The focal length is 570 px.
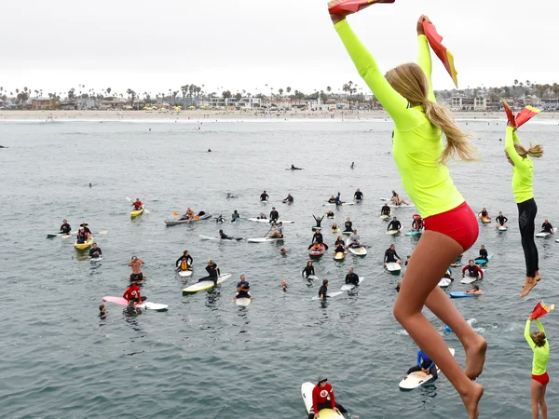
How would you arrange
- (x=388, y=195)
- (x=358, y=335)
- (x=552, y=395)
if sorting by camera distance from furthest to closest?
(x=388, y=195) > (x=358, y=335) > (x=552, y=395)

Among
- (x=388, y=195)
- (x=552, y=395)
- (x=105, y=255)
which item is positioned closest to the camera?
(x=552, y=395)

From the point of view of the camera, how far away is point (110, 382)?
67.0ft

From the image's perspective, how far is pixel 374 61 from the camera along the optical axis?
3746 mm

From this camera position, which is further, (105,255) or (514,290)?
(105,255)

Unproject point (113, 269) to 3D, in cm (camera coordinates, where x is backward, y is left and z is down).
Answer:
(-3427, 998, 361)

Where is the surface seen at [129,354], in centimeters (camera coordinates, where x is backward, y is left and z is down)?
(-2265, 594, 576)

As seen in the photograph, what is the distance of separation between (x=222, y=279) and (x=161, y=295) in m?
3.63

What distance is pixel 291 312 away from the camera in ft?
88.2

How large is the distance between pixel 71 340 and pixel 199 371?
6.58m

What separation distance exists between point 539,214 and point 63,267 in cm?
3992

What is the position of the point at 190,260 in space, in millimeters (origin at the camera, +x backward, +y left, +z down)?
(-33485, 5232, 2991)

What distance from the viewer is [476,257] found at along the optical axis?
116ft

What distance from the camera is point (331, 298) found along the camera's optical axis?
28.6 metres

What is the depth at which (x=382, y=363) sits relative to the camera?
2133 cm

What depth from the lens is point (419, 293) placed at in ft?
13.4

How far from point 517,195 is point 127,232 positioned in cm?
4020

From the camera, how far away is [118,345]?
77.0ft

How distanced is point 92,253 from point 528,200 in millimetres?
33009

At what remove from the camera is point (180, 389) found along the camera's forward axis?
19853mm

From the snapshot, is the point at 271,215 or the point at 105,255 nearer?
the point at 105,255

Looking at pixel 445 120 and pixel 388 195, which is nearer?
pixel 445 120

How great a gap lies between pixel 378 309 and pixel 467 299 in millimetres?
4723
